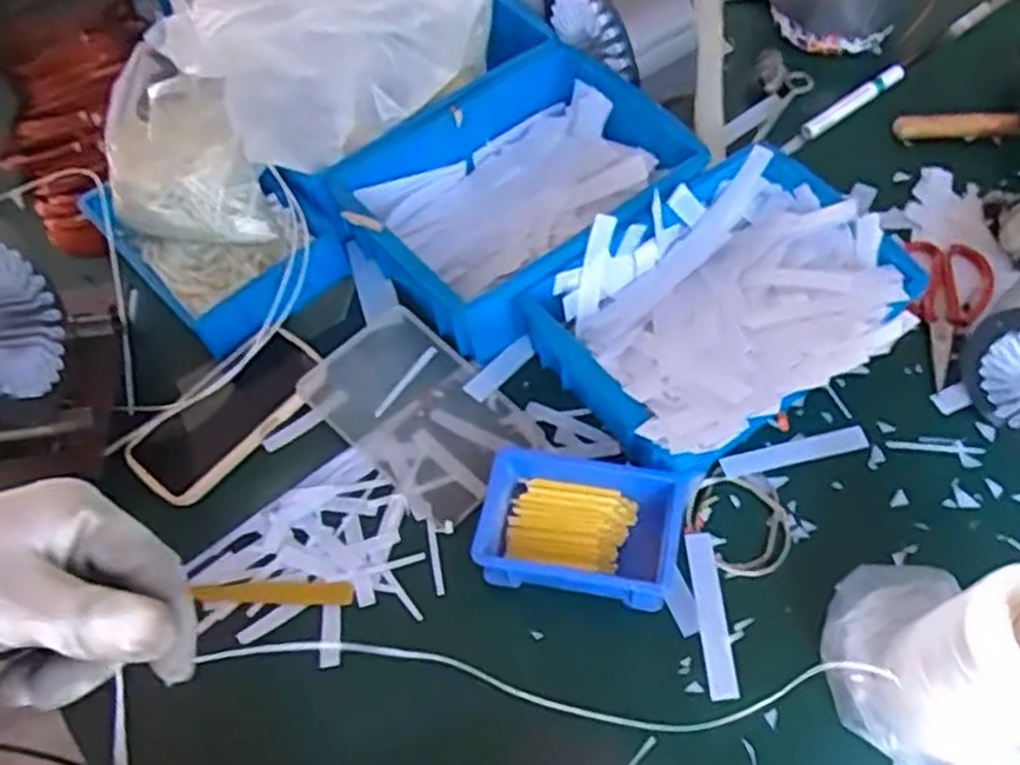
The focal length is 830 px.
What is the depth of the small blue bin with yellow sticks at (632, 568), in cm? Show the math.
Edges: (480, 510), (681, 545)
Physical span ≈ 15.6 cm
Apparent span = √((681 - 480)² + (545 - 510)²) = 204 px
Distance = focal length · physical span / apparent span = 830 · 15.6 / 204 = 63.5 cm
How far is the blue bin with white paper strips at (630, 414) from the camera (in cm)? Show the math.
Edges: (576, 402), (831, 187)
Physical span ≈ 27.4 cm
Apparent span = √((831 - 576)² + (402 - 187)²) = 334 px
Distance = focal length · physical span / apparent span = 830 · 27.4 / 334 = 68.1 cm
